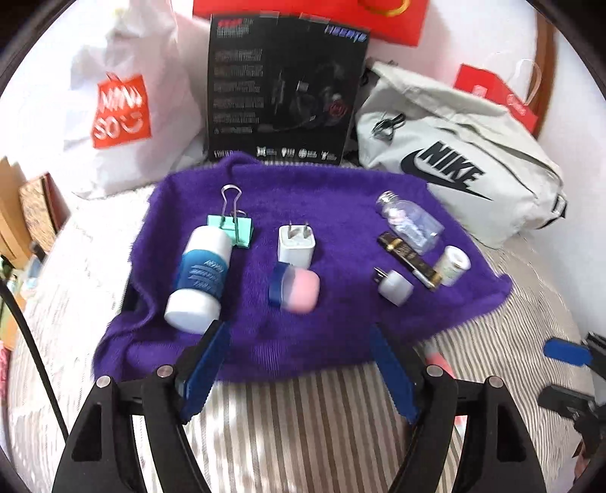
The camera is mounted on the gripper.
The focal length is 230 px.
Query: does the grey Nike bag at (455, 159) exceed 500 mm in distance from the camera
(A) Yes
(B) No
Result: B
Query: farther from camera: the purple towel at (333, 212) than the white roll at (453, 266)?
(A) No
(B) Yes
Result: B
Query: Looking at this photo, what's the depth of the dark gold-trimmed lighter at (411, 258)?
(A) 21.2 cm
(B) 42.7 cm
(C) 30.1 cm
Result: A
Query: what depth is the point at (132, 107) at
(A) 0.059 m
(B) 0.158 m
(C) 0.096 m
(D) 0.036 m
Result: B
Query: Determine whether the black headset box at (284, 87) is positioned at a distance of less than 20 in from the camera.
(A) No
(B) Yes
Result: B
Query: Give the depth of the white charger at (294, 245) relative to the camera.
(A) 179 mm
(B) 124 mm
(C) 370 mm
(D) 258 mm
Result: A
